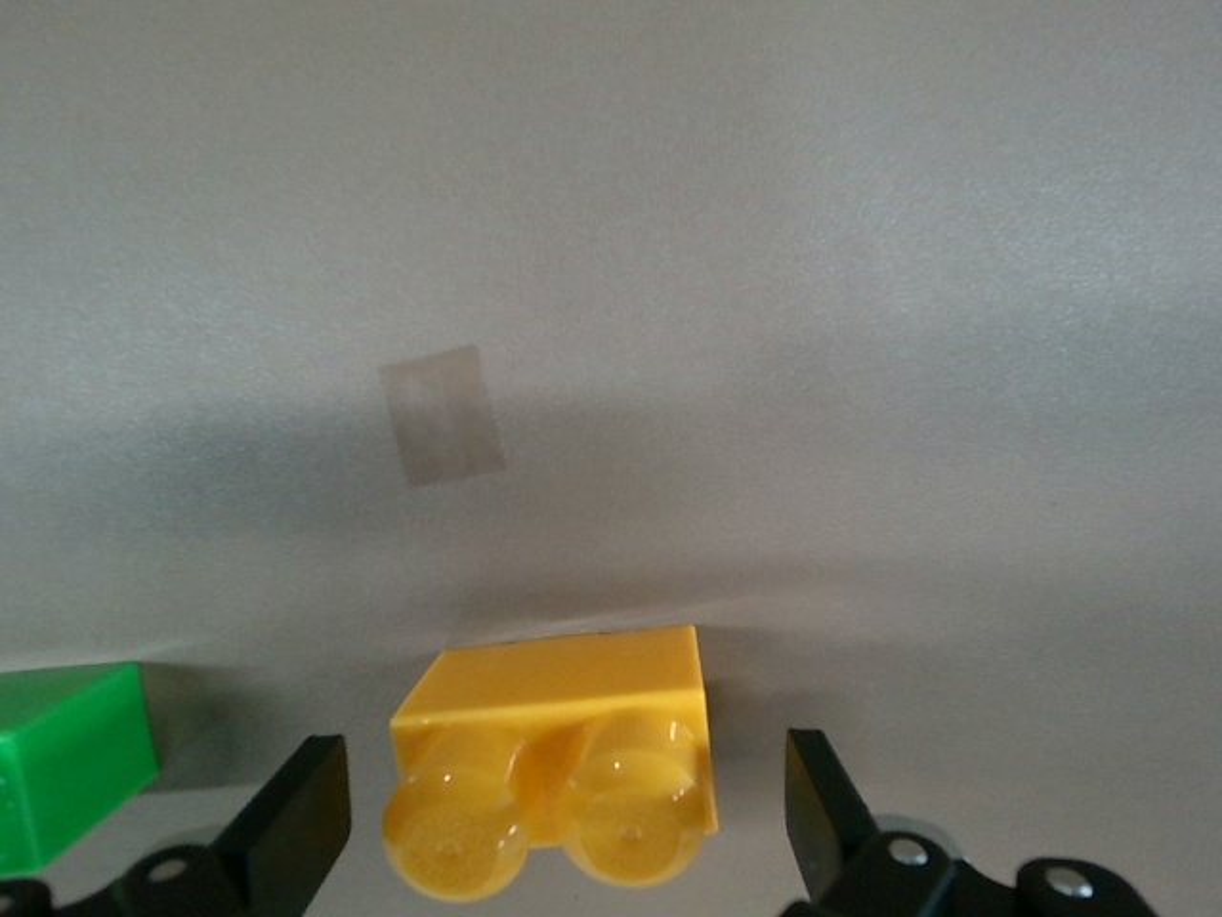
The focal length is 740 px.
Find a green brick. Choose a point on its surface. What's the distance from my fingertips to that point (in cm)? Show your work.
Where the fingertips would meet: at (570, 746), depth ≈ 16.4 cm
Green brick: at (79, 755), depth ≈ 16.4 cm
Ahead = object depth − fingertip depth = 16.4 − 16.4 = 0.0 cm
Right of the fingertips ≈ -11.0 cm
Down from the fingertips ≈ 0.2 cm
Total distance = √(ahead² + right² + down²) = √(0.0² + (-11.0)² + 0.2²) = 11.0 cm
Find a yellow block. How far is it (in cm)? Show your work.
Position in the image: (558, 740)
Edge pixels: (402, 778), (708, 752)
Span in the image = √((708 − 402)² + (778 − 752)²) = 307 px
Actual span ≈ 5.8 cm
Distance = focal length × actual span ÷ span in the image = 740 × 5.8 ÷ 307 = 14.0 cm
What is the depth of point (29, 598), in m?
0.18
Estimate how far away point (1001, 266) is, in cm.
16.5
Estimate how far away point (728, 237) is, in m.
0.17
